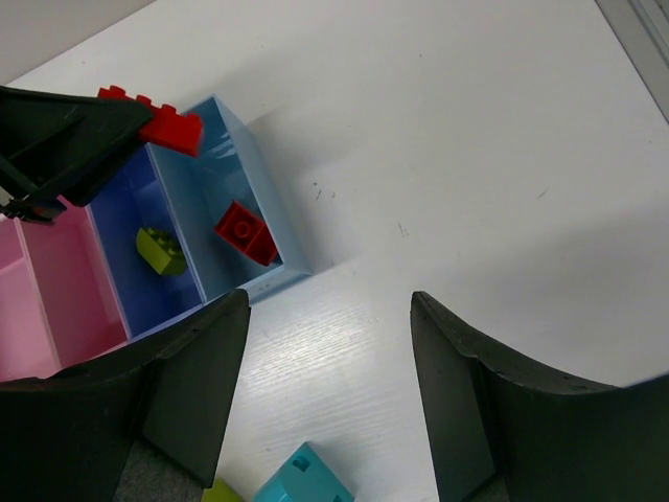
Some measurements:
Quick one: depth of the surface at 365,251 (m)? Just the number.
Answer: 0.374
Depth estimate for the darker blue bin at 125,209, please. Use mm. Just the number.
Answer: 405
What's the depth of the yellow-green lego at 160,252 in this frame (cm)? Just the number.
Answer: 38.0
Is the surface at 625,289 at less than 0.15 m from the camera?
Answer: no
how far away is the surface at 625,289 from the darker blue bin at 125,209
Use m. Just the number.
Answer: 0.454
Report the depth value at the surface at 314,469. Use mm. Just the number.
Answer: 336
